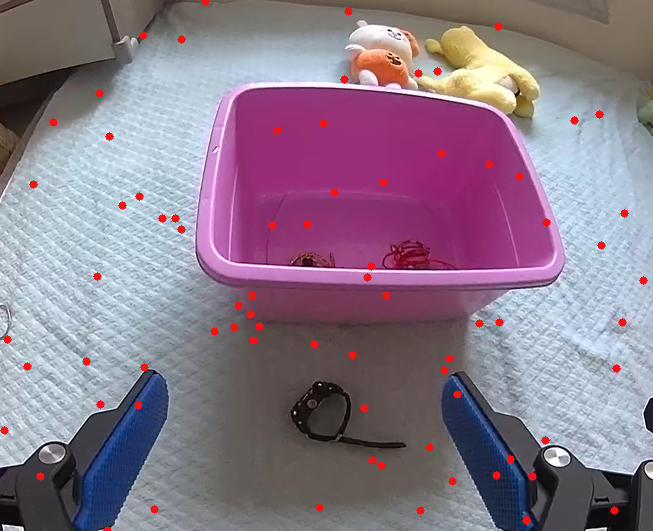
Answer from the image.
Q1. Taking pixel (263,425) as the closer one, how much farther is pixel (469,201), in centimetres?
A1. I'd say 11.4 cm.

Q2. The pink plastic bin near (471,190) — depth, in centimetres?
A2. Maybe 52.7 cm.

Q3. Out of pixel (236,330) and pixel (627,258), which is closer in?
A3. Looks like pixel (236,330).

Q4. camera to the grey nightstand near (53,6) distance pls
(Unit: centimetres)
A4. 46.4 cm, roughly.

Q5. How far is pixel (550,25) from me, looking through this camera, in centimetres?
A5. I'd say 89.4 cm.

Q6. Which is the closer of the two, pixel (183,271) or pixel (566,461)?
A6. Pretty sure it's pixel (566,461).

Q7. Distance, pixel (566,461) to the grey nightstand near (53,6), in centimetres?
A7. roughly 86.4 cm

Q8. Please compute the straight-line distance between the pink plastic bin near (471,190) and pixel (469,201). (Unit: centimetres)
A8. 1.7 cm

